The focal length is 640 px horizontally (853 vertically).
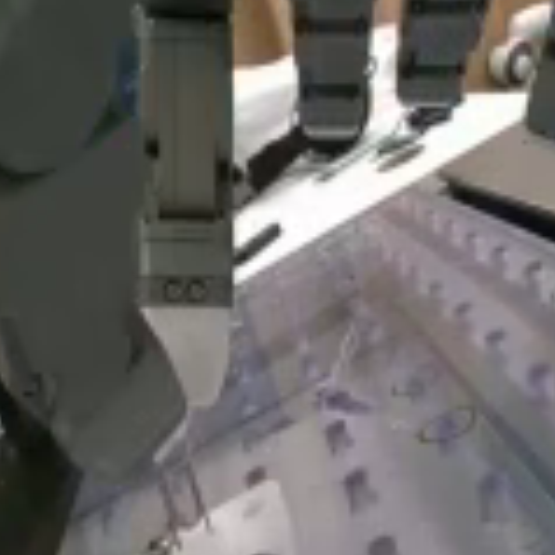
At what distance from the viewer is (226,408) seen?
0.747 feet

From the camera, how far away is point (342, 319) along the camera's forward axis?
245 millimetres

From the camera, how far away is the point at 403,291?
239 mm

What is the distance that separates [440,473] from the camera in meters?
0.142

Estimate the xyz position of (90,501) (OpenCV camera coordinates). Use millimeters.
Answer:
(-64, 58, 216)

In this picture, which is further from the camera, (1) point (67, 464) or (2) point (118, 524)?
(1) point (67, 464)

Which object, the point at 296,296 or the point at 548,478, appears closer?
the point at 548,478

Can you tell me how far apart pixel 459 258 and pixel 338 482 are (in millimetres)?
107

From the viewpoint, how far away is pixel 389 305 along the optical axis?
0.773ft

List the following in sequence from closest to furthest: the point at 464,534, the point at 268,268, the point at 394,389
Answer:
the point at 464,534, the point at 394,389, the point at 268,268

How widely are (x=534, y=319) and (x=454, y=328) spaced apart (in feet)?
0.081

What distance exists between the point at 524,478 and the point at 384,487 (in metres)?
0.032

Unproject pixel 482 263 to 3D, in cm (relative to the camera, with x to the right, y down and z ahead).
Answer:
(7.2, -0.4, 22.5)

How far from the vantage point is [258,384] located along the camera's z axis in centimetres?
23.1

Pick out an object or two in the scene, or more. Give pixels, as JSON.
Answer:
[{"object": "thin paper clip", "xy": [188, 492]}]

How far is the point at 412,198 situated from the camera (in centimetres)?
33.4

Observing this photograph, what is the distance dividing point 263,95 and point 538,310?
890 millimetres

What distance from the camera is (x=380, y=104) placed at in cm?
106.3
